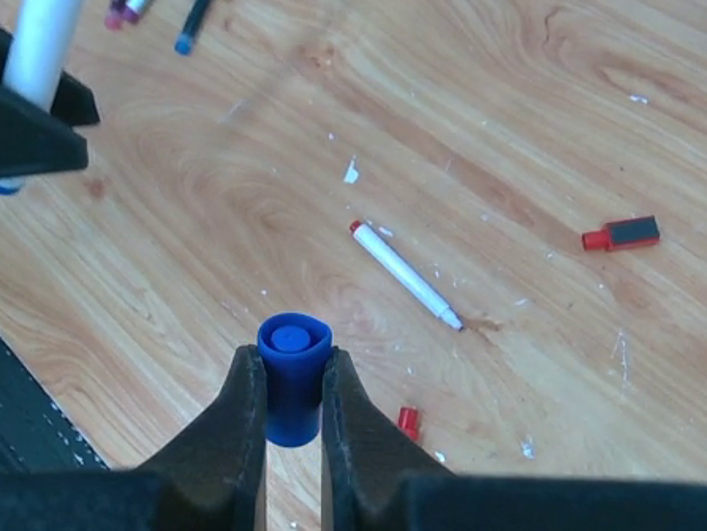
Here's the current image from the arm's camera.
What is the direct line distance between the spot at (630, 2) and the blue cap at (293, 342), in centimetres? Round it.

About 33 cm apart.

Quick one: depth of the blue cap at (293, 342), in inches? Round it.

It's about 5 in away.

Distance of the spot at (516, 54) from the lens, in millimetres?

365 mm or so.

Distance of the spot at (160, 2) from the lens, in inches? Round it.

It's about 17 in away.

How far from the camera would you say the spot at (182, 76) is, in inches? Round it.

That's 16 in.

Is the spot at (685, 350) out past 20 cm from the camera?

Yes

